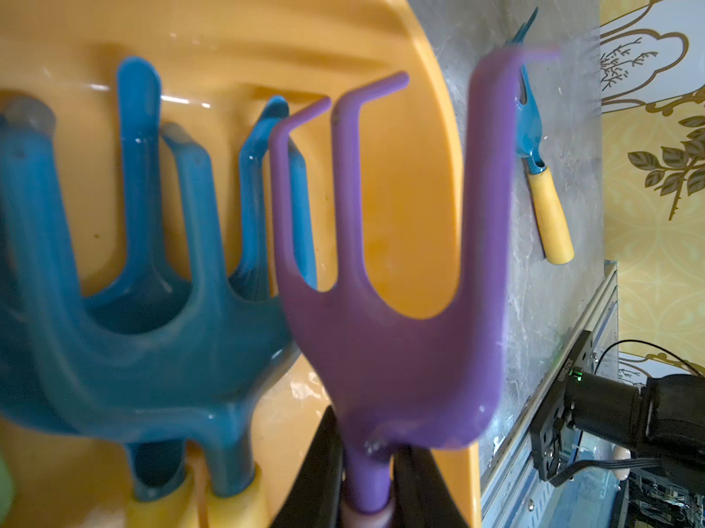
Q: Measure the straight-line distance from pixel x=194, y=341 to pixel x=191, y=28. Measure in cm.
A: approximately 8.3 centimeters
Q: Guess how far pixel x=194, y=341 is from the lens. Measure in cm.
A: approximately 8.7 centimeters
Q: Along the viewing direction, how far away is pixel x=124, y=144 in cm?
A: approximately 8.4 centimeters
